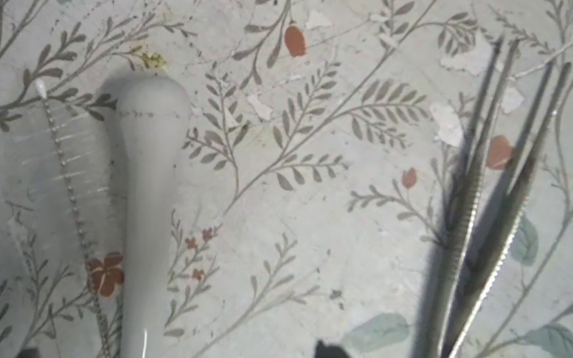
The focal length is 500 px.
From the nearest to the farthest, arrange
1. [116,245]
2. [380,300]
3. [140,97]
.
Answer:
[140,97], [116,245], [380,300]

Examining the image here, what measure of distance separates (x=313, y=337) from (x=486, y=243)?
0.223ft

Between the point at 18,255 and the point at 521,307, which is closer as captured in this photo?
the point at 18,255

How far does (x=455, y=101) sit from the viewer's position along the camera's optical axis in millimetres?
195

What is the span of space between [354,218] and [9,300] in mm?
123

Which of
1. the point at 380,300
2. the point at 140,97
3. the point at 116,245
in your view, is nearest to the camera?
the point at 140,97

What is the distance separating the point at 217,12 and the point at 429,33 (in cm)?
7.8

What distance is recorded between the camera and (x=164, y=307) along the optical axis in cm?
17.1

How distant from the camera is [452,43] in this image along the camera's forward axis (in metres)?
0.194

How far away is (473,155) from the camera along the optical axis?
19.7 cm

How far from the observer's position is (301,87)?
0.182 meters

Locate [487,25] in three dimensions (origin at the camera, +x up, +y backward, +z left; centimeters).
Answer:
(5.4, -19.6, -7.1)

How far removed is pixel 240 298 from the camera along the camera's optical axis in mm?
181

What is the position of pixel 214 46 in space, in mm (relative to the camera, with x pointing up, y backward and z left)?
(45, -175, 26)

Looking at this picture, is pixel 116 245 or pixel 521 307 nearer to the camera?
pixel 116 245

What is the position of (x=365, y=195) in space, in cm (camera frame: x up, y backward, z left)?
(-0.4, -18.9, -2.6)

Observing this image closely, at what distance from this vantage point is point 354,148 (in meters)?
0.188

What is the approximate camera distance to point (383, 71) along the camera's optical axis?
0.189 m

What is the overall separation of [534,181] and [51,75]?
0.176 m

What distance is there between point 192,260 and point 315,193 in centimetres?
4.9

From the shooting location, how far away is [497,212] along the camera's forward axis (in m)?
0.200

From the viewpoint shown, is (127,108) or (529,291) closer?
(127,108)
